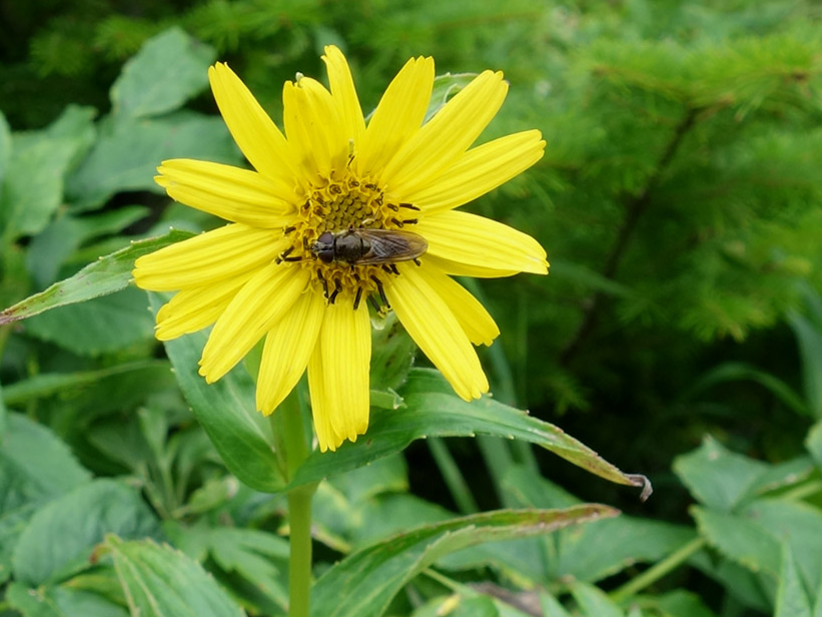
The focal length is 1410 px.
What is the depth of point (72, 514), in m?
0.260
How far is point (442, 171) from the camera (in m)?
0.173
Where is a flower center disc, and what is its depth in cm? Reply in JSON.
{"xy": [337, 219], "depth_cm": 17.2}
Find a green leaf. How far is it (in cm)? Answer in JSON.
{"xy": [456, 421], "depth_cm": 17.8}
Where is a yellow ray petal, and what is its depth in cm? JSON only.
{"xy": [346, 367], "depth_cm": 17.2}
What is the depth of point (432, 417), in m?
0.180
